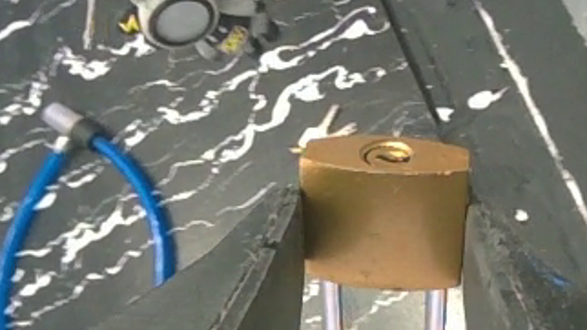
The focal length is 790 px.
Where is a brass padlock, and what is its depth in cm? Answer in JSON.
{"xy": [383, 185], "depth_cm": 13.3}
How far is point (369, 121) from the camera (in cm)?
59.5
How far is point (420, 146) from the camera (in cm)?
14.4
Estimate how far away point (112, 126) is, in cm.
68.3
